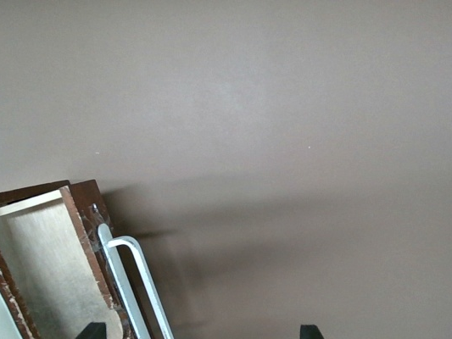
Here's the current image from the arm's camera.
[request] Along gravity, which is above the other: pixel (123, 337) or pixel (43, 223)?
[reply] It's pixel (123, 337).
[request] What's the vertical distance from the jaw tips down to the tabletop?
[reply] I'd estimate 15.3 in.
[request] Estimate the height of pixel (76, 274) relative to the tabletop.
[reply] It's 6.1 in up.
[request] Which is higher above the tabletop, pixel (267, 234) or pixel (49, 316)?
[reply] Pixel (49, 316) is higher.
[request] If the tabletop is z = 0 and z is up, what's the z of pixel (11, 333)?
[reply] Its height is 9.2 in.
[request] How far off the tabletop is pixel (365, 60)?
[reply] It's 0.0 in up.
